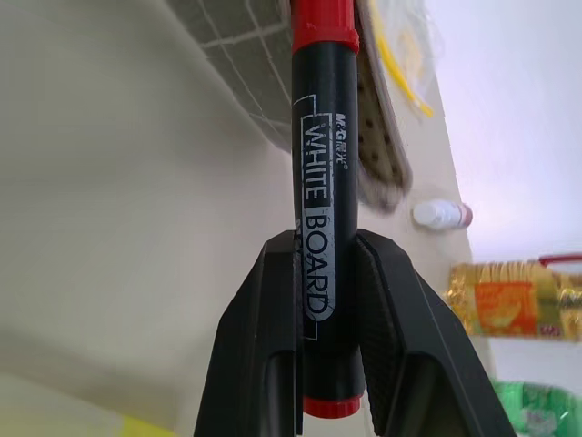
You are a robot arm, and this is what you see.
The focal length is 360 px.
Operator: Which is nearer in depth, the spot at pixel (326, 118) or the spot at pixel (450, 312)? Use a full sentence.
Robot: Weighing the spot at pixel (326, 118) against the spot at pixel (450, 312) for camera distance, the nearer is the spot at pixel (450, 312).
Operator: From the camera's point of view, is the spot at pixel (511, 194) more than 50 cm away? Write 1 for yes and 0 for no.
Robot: 1
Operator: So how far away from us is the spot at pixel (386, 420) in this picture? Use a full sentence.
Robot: Seen from the camera, the spot at pixel (386, 420) lies at a depth of 6.3 cm.
